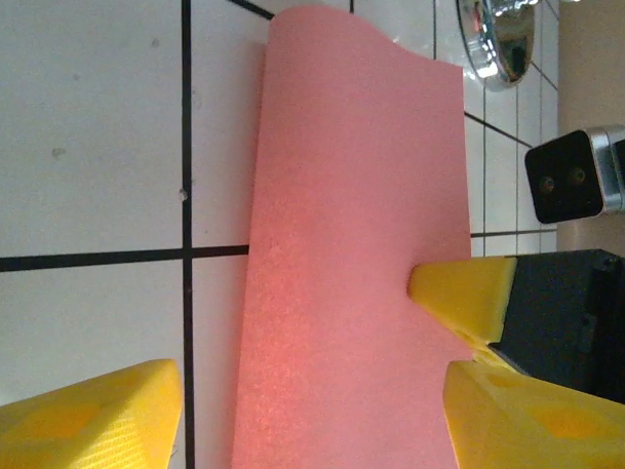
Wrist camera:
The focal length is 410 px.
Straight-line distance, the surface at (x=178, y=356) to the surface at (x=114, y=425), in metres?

Around 0.083m.

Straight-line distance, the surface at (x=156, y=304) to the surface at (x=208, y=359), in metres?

Around 0.032m.

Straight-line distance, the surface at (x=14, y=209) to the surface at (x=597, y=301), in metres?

Around 0.208m.

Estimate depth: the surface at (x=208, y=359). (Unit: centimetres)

Around 15.4cm.

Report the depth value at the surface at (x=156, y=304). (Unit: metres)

Around 0.137m.

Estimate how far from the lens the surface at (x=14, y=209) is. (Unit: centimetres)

Around 10.7cm.

